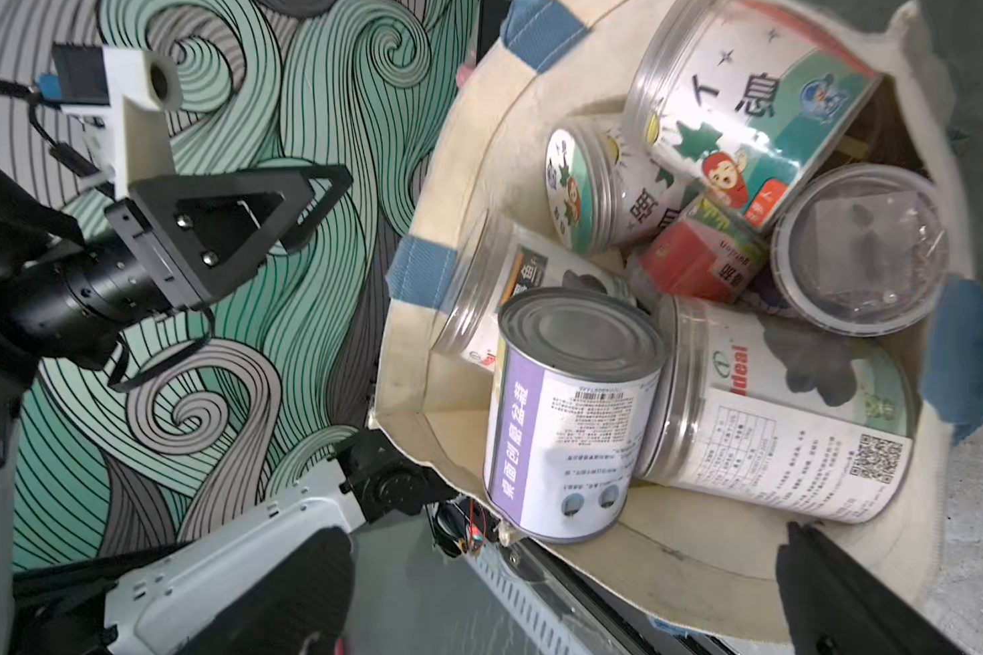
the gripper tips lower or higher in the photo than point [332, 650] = higher
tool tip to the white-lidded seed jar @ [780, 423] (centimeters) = 12.9
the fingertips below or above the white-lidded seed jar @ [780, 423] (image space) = below
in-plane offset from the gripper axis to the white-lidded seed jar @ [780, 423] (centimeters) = right by 9.2 and down by 3.8
